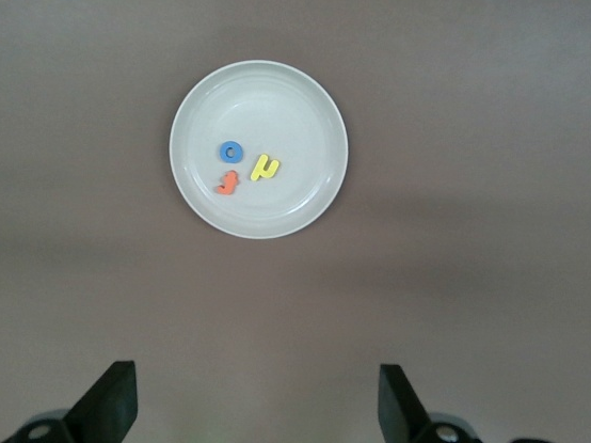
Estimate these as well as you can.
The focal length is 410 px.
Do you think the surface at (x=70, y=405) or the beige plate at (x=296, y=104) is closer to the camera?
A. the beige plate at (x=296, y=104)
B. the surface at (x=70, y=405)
A. the beige plate at (x=296, y=104)
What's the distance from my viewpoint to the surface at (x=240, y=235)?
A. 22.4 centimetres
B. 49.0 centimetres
B. 49.0 centimetres
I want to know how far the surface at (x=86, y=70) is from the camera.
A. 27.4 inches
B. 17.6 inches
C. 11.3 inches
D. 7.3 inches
B. 17.6 inches
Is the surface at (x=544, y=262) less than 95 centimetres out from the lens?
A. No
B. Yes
B. Yes
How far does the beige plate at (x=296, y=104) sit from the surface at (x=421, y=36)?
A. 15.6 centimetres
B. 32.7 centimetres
A. 15.6 centimetres
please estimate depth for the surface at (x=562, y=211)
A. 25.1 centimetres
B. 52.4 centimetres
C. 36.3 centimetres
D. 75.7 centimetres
B. 52.4 centimetres
